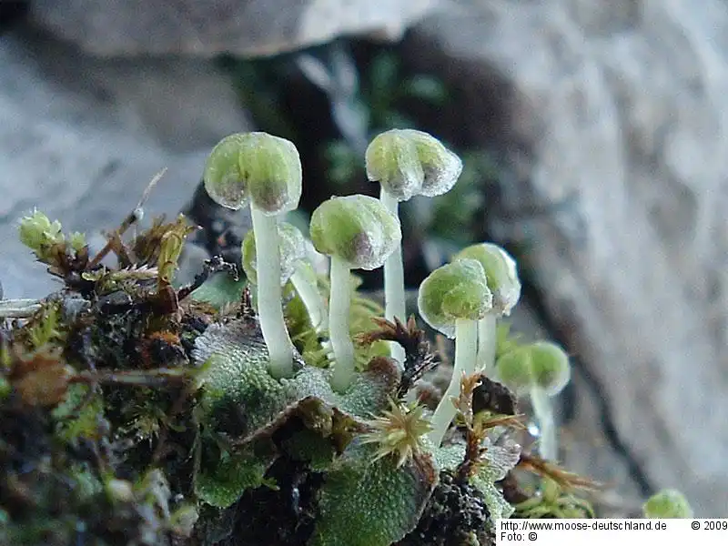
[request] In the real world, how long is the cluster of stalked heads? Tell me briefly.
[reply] About 15 mm.
